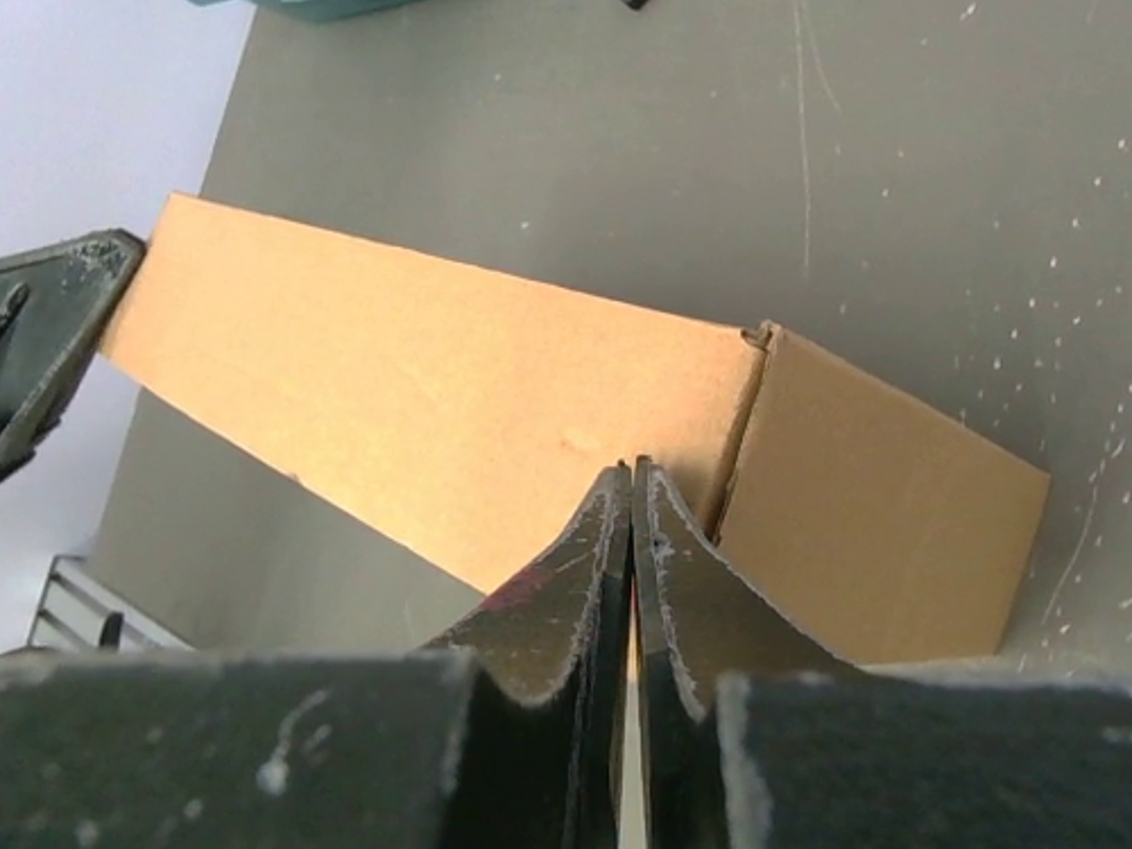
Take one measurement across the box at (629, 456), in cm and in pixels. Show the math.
Actual size ~ 30.4 cm
Edge pixels: (106, 344), (1029, 543)
Size in pixels = sqrt((1029 - 106)**2 + (543 - 344)**2) = 944 px
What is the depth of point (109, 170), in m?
0.702
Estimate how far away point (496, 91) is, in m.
0.512
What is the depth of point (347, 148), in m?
0.600
